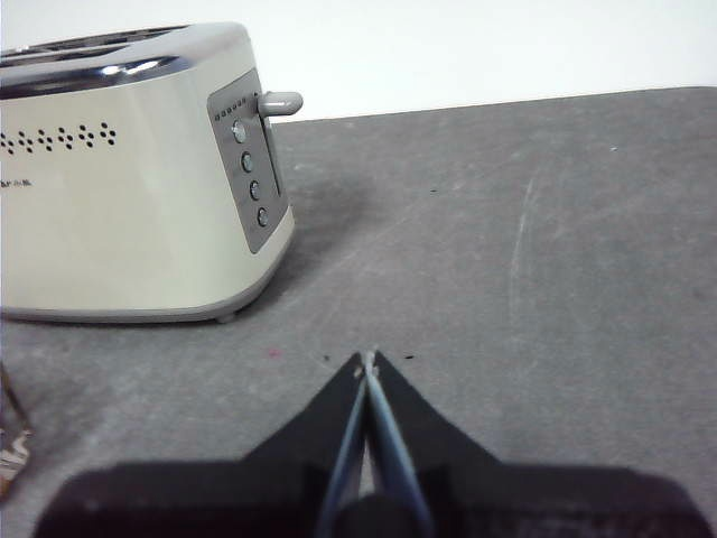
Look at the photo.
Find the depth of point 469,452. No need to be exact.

0.08 meters.

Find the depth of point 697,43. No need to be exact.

0.65 meters.

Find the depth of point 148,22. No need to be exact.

0.75 meters.

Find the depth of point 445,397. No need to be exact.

0.28 meters.

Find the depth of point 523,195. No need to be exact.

0.47 meters.

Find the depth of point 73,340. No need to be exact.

0.37 meters.

